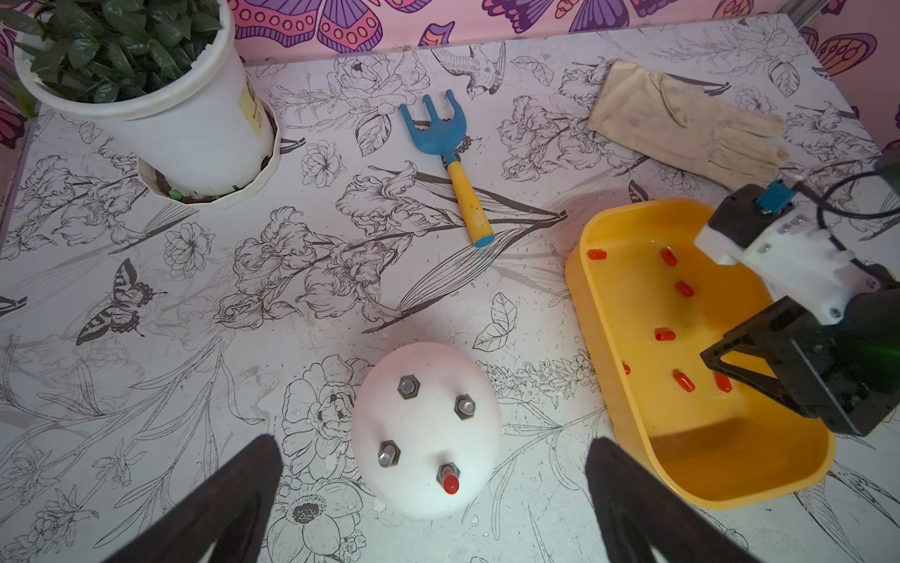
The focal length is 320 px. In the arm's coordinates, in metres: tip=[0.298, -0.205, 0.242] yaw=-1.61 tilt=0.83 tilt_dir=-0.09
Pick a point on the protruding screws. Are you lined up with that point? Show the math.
Protruding screws: pixel (408, 387)
Going straight down, the gripper lands at: (425, 428)
Error right in the picture ≈ -0.011 m
Error up in the picture ≈ 0.024 m
Picture right, in the arm's axes = (cos(yaw), sin(yaw)) = (cos(-1.61), sin(-1.61)) = (-0.039, -0.999)
Picture up, in the arm's axes = (-sin(yaw), cos(yaw)) = (0.999, -0.039)
Move = error right × picture right + error up × picture up = -0.011 × (-0.039, -0.999) + 0.024 × (0.999, -0.039) = (0.024, 0.010) m
Goal = tip + move = (0.298, -0.205) + (0.024, 0.010) = (0.322, -0.195) m
Length of the move = √(0.024² + 0.010²) = 0.026 m
Lined up (within 0.02 m)? 0.026 ≥ 0.02, so no
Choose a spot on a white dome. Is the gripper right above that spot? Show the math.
White dome: pixel (432, 424)
Going straight down, the gripper lands at: (425, 428)
Error right in the picture ≈ 0.005 m
Error up in the picture ≈ 0.001 m
Picture right, in the arm's axes = (cos(yaw), sin(yaw)) = (cos(-1.61), sin(-1.61)) = (-0.039, -0.999)
Picture up, in the arm's axes = (-sin(yaw), cos(yaw)) = (0.999, -0.039)
Move = error right × picture right + error up × picture up = 0.005 × (-0.039, -0.999) + 0.001 × (0.999, -0.039) = (0.001, -0.005) m
Goal = tip + move = (0.298, -0.205) + (0.001, -0.005) = (0.299, -0.210) m
Length of the move = √(0.001² + (-0.005)²) = 0.005 m
Lined up (within 0.02 m)? 0.005 < 0.02, so yes
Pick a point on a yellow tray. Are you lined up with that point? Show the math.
Yellow tray: pixel (731, 453)
Going straight down, the gripper lands at: (425, 428)
Error right in the picture ≈ 0.289 m
Error up in the picture ≈ -0.029 m
Picture right, in the arm's axes = (cos(yaw), sin(yaw)) = (cos(-1.61), sin(-1.61)) = (-0.039, -0.999)
Picture up, in the arm's axes = (-sin(yaw), cos(yaw)) = (0.999, -0.039)
Move = error right × picture right + error up × picture up = 0.289 × (-0.039, -0.999) + (-0.029) × (0.999, -0.039) = (-0.040, -0.288) m
Goal = tip + move = (0.298, -0.205) + (-0.040, -0.288) = (0.258, -0.493) m
Length of the move = √((-0.040)² + (-0.288)²) = 0.291 m
Lined up (within 0.02 m)? 0.291 ≥ 0.02, so no
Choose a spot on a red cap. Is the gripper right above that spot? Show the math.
Red cap: pixel (451, 483)
Going straight down, the gripper lands at: (425, 428)
Error right in the picture ≈ 0.015 m
Error up in the picture ≈ -0.026 m
Picture right, in the arm's axes = (cos(yaw), sin(yaw)) = (cos(-1.61), sin(-1.61)) = (-0.039, -0.999)
Picture up, in the arm's axes = (-sin(yaw), cos(yaw)) = (0.999, -0.039)
Move = error right × picture right + error up × picture up = 0.015 × (-0.039, -0.999) + (-0.026) × (0.999, -0.039) = (-0.027, -0.014) m
Goal = tip + move = (0.298, -0.205) + (-0.027, -0.014) = (0.271, -0.219) m
Length of the move = √((-0.027)² + (-0.014)²) = 0.030 m
Lined up (within 0.02 m)? 0.030 ≥ 0.02, so no
